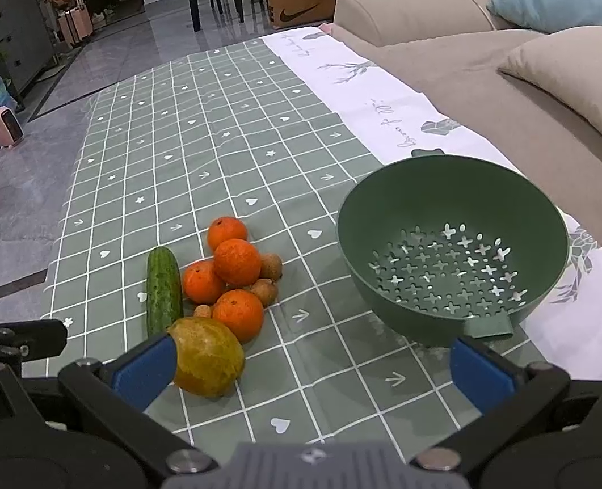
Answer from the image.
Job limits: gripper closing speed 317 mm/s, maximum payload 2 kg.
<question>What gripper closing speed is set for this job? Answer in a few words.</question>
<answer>317 mm/s</answer>
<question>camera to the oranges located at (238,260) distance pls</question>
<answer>Estimated at 372 millimetres.</answer>
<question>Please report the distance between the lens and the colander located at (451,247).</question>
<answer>About 409 millimetres.</answer>
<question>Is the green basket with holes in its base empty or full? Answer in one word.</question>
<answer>Empty</answer>
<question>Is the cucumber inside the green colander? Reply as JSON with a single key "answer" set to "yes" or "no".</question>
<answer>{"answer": "no"}</answer>
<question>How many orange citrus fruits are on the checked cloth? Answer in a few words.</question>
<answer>Four orange fruits</answer>
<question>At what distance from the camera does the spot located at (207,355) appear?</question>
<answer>It's 303 millimetres away.</answer>
